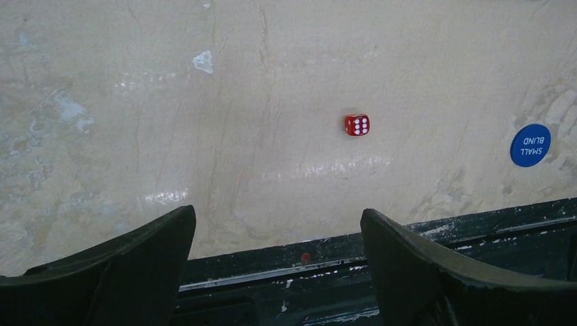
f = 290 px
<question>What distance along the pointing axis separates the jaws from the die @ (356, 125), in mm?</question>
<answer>119 mm</answer>
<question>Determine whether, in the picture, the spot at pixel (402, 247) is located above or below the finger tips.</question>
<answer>Below</answer>
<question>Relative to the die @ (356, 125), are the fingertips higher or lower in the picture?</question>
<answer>Lower</answer>
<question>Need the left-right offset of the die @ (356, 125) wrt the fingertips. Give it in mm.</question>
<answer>Right 64 mm</answer>
